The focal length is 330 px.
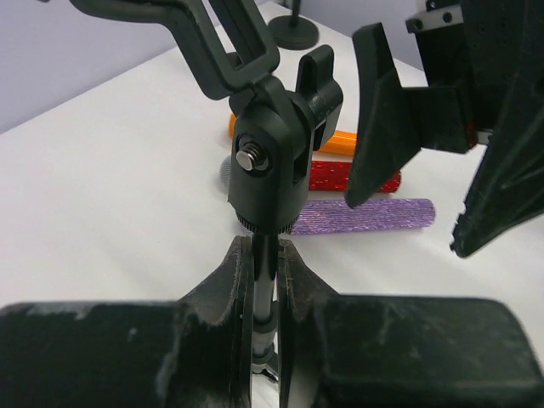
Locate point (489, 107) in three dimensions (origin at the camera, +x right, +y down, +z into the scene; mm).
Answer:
(134, -61, 204)

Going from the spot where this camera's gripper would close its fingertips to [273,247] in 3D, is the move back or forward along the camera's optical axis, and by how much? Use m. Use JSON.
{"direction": "back", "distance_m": 0.030}

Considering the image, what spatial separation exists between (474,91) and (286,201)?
0.173m

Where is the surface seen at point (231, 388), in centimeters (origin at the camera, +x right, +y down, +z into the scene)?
(-0.8, 3.5, 6.3)

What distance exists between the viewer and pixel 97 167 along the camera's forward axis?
1.438 ft

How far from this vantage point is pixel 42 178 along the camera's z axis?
421 millimetres

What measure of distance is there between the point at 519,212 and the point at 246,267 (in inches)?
5.70

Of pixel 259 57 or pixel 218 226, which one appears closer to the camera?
pixel 259 57

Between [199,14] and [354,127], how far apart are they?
0.477 meters

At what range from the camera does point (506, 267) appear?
0.406 metres

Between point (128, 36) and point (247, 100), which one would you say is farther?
point (128, 36)

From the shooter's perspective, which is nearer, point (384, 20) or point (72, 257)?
point (72, 257)

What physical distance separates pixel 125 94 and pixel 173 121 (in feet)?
0.330

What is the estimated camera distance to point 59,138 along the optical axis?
0.462m

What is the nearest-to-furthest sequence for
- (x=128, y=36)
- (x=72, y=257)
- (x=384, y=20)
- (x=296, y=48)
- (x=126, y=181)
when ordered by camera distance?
(x=72, y=257) → (x=126, y=181) → (x=128, y=36) → (x=296, y=48) → (x=384, y=20)

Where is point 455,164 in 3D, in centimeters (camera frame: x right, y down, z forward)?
(27.6, -6.2, 50.1)

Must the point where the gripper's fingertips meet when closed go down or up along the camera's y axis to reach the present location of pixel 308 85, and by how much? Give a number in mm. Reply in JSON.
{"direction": "up", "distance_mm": 55}

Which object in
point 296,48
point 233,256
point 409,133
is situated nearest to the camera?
point 233,256

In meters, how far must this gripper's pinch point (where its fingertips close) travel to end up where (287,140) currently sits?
0.069

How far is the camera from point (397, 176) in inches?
17.02

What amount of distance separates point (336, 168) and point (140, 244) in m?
0.253

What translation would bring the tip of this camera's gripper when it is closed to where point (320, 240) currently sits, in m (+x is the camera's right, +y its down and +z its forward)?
(0.060, 0.024, 0.255)

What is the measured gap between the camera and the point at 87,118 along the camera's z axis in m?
0.489

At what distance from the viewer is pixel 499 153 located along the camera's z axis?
150 millimetres

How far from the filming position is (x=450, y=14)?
0.182 metres

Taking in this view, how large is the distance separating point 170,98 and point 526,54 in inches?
19.19

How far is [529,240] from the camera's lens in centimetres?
43.2
